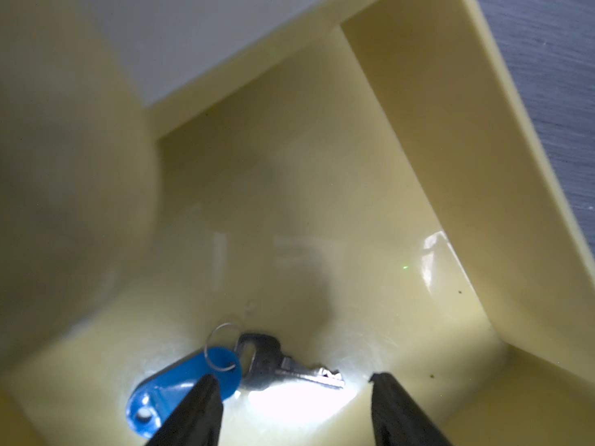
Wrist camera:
(1) Work out how far left or right the blue tag at (x=157, y=397) is from the claw. Measure in inches. Roughly is fine.
Solution: left by 2 inches
(2) What distance is the blue tag at (x=157, y=397) from the camera at, in inches? Roughly is fine.
Solution: 4 inches
